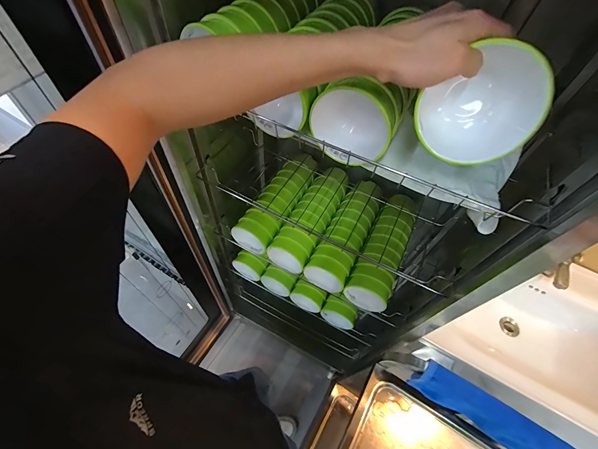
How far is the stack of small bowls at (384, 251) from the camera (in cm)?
78.4
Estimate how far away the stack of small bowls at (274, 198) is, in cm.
85.9
